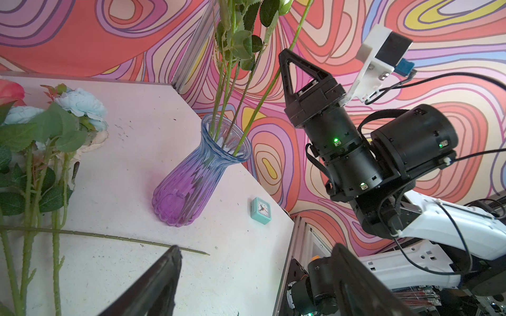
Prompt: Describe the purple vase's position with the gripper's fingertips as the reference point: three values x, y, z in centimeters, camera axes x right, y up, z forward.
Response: (-13.4, -1.8, 23.3)

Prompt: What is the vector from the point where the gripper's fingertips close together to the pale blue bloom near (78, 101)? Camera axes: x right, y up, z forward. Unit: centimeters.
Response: (-28.9, 13.3, 19.4)

